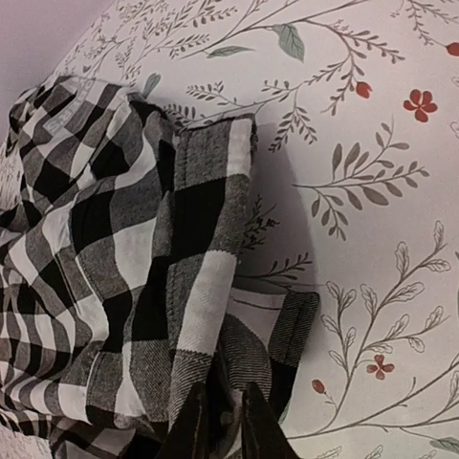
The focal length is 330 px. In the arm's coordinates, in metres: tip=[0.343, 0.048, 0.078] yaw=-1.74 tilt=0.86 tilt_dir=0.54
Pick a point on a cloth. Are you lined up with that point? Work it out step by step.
Cloth: at (113, 260)
Where the gripper would land if lowered straight down: (310, 350)
Error right in the picture: about -0.118 m
Error up in the picture: about 0.051 m
Picture right, in the arm's axes = (cos(yaw), sin(yaw)) = (cos(-1.74), sin(-1.74)) = (-0.168, -0.986)
Picture up, in the arm's axes = (-sin(yaw), cos(yaw)) = (0.986, -0.168)
Move = error right * picture right + error up * picture up = -0.118 * (-0.168, -0.986) + 0.051 * (0.986, -0.168) = (0.070, 0.108) m
New position = tip + move = (0.343, 0.048) + (0.070, 0.108) = (0.413, 0.156) m
Length of the move = sqrt(0.070^2 + 0.108^2) = 0.129 m
Lined up (within 0.02 m)? 0.129 >= 0.02, so no
